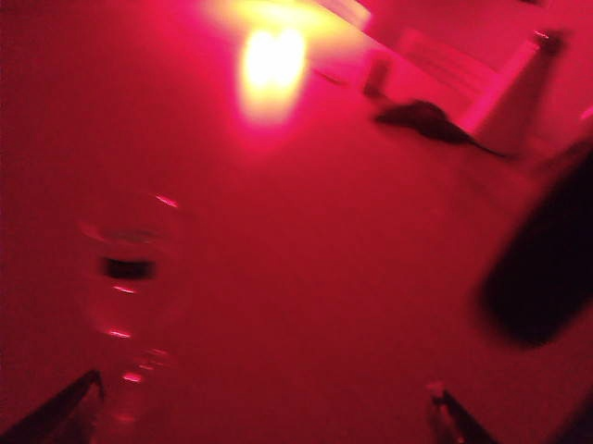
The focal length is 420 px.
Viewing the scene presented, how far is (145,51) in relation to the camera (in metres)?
1.029

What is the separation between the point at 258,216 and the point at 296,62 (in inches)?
27.40

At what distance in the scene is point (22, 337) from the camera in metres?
0.438

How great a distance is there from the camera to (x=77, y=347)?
1.452 feet

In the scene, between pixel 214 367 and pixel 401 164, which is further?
pixel 401 164

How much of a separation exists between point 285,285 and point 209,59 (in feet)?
2.448

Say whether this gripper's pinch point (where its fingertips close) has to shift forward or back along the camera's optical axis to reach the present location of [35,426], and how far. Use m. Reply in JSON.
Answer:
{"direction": "back", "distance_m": 0.021}

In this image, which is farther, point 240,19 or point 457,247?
point 240,19

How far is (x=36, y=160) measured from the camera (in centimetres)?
64.9

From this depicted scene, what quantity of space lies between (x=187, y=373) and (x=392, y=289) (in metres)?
0.299

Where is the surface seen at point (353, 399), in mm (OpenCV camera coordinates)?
(54, 193, 462)

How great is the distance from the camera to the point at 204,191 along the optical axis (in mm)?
679

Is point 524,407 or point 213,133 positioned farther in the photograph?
point 213,133

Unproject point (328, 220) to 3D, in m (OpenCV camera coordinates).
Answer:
(0.040, -0.004, 0.688)

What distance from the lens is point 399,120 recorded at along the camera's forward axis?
1.038m

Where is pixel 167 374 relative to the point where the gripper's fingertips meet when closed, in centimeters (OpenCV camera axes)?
(-13.4, 12.0, 34.5)

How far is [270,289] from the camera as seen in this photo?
0.552m

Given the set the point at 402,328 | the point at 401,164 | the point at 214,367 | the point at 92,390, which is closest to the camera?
the point at 92,390

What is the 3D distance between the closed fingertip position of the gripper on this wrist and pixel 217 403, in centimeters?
37.2

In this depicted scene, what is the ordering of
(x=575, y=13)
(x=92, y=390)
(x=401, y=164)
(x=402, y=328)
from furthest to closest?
(x=575, y=13), (x=401, y=164), (x=402, y=328), (x=92, y=390)

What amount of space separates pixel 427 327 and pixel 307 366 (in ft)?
0.595

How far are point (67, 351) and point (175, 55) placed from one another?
2.702 ft

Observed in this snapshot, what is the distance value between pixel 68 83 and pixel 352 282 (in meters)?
0.691

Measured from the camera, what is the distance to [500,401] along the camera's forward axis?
0.499 m

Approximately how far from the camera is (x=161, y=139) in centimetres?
76.5

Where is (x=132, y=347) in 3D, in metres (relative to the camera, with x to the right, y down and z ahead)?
(-0.185, 0.134, 0.455)

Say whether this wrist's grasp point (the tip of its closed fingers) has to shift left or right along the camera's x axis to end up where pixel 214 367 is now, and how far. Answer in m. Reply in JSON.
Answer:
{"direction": "left", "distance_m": 0.088}
